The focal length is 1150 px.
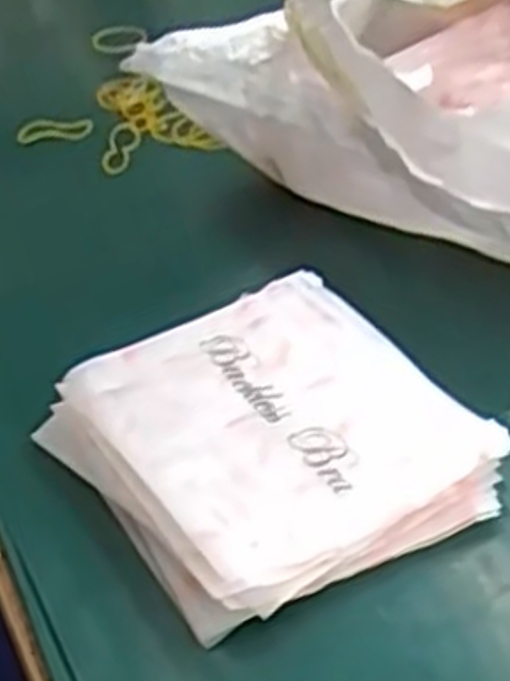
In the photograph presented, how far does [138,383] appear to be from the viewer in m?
0.60

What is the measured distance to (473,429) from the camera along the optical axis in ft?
1.78

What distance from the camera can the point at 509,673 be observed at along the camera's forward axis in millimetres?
468

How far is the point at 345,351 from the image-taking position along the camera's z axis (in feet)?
2.01

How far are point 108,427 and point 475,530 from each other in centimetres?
18.8

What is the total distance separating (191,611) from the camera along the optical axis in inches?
20.06

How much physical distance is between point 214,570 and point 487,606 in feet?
0.40

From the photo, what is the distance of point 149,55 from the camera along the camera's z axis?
743 mm

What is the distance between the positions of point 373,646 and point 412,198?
0.925 feet

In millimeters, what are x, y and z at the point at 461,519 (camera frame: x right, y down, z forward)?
(96, 84, 528)

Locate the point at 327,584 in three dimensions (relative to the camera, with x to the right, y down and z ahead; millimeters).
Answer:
(32, 110, 505)

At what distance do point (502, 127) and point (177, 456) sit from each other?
0.23m

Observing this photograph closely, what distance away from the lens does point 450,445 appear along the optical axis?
0.54m

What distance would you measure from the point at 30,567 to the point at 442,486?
20.1 cm

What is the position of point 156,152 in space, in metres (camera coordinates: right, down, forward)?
(-0.091, -0.171, 1.080)

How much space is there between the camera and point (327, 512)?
1.706ft

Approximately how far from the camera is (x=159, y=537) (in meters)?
0.53

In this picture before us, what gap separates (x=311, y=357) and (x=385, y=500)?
11.1 cm
